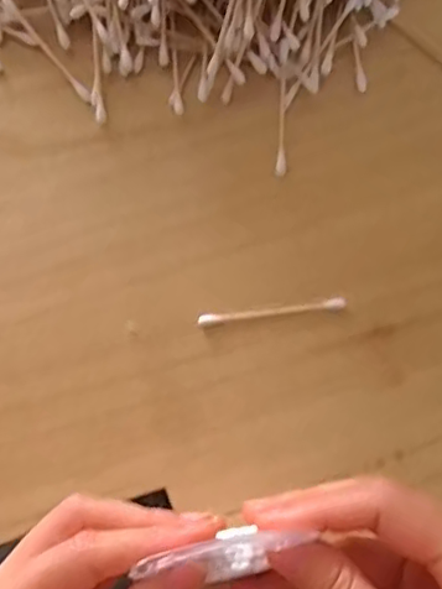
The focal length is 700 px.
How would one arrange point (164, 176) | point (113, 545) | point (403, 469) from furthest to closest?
1. point (164, 176)
2. point (403, 469)
3. point (113, 545)

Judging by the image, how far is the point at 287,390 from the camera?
33.5 cm

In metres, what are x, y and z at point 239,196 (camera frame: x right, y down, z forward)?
(0.009, -0.050, 0.356)

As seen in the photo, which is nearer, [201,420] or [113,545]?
[113,545]

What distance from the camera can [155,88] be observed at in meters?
0.371

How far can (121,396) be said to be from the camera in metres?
0.335

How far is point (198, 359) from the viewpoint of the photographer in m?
0.339

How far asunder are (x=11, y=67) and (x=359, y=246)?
205 millimetres

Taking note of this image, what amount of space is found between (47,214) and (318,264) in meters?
0.137

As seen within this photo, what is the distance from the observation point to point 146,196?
35.6 cm

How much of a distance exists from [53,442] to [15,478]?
2.3cm

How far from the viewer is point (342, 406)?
0.332m

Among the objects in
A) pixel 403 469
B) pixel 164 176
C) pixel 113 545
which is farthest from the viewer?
pixel 164 176

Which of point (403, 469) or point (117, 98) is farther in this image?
point (117, 98)

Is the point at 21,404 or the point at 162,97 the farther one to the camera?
the point at 162,97

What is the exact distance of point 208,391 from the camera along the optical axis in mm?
336

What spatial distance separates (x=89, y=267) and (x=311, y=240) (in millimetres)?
111

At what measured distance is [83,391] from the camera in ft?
1.102

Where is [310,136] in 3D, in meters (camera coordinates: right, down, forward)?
(0.046, -0.081, 0.360)

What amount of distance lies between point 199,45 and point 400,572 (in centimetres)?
27.1

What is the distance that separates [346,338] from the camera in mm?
339

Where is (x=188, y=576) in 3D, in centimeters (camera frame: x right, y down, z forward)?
(-1.1, 9.7, 24.1)

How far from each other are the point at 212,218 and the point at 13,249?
0.100m
